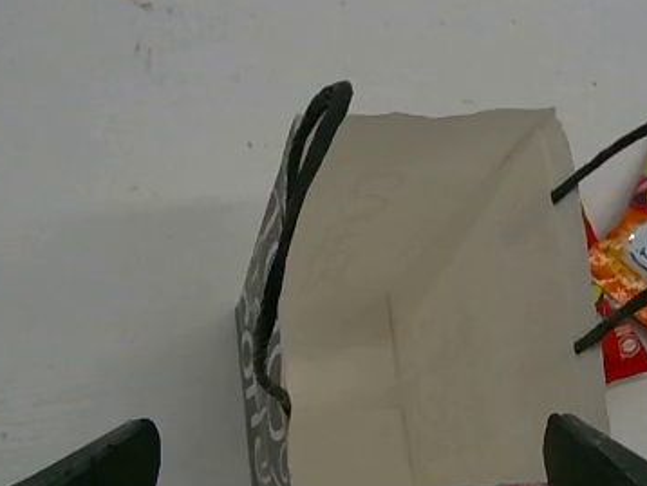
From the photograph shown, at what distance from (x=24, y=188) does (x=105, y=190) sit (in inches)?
1.76

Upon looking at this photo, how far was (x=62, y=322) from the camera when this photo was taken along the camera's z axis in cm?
40.7

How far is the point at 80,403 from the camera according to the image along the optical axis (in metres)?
0.392

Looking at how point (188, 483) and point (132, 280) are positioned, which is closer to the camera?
point (188, 483)

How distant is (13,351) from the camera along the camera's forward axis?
39.7 centimetres

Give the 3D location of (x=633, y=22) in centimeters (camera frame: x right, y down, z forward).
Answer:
(25.4, -18.0, 56.9)

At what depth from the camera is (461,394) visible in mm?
320

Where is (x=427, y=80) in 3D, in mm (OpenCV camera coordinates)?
(75, -116, 511)

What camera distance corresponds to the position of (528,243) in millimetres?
260

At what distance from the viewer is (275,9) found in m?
0.510

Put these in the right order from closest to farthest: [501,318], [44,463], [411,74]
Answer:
[501,318], [44,463], [411,74]

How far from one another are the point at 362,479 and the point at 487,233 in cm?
18.3

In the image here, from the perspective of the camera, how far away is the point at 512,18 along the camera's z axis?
21.53 inches

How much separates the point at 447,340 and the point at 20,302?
0.785ft

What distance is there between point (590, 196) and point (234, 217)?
0.255m

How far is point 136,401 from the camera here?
39.7cm

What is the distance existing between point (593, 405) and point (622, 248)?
10.38 inches

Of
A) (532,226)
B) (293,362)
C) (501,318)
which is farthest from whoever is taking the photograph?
(293,362)

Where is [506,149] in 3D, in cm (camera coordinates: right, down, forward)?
(7.0, -3.5, 26.6)

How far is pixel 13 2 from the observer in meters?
0.476

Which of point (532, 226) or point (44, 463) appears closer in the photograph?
point (532, 226)

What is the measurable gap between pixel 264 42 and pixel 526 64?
0.643ft

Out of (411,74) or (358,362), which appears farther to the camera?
(411,74)
